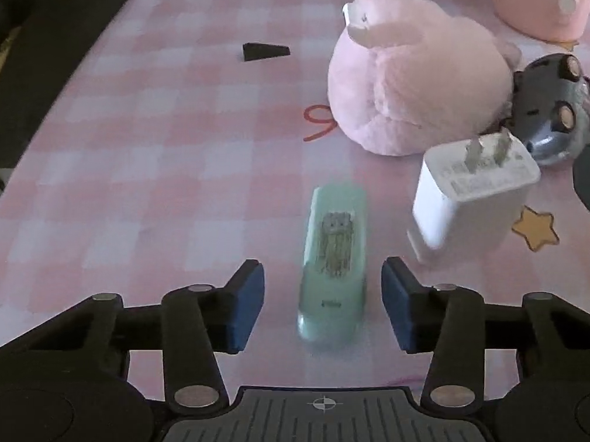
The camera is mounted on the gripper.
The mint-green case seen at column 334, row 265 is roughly 1.0 inches across.
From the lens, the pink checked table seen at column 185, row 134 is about 9.5 inches away.
